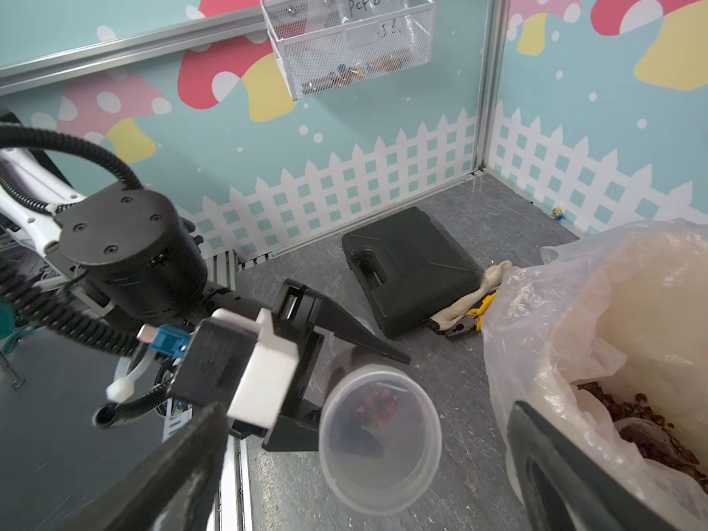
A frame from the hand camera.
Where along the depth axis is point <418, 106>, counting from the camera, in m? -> That's 0.71 metres.
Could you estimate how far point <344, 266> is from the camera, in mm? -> Roughly 665 millimetres.
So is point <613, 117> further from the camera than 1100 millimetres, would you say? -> no
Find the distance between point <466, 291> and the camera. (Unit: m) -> About 0.51 metres from the camera.
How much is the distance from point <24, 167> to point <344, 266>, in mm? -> Around 480 millimetres, point to point.
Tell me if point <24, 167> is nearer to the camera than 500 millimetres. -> yes
